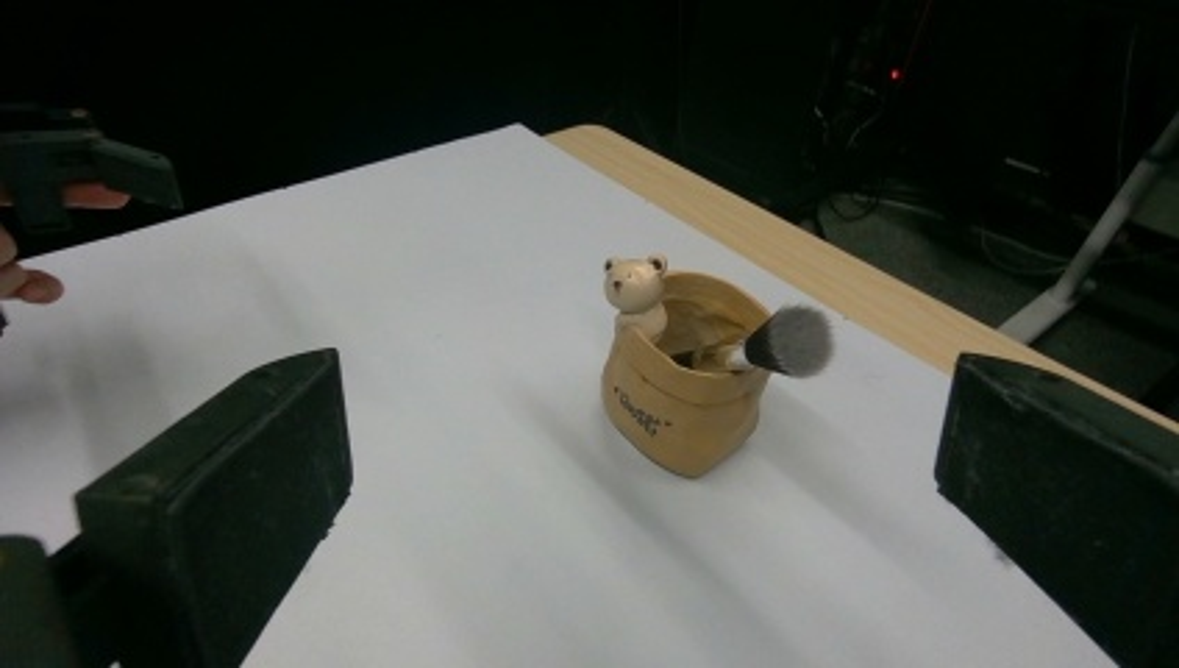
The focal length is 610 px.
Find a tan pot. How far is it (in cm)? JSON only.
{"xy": [682, 410], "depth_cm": 27.6}
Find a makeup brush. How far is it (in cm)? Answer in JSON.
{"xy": [788, 343], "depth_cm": 21.3}
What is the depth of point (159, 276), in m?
0.421
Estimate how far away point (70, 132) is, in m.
0.290
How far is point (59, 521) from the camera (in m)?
0.281
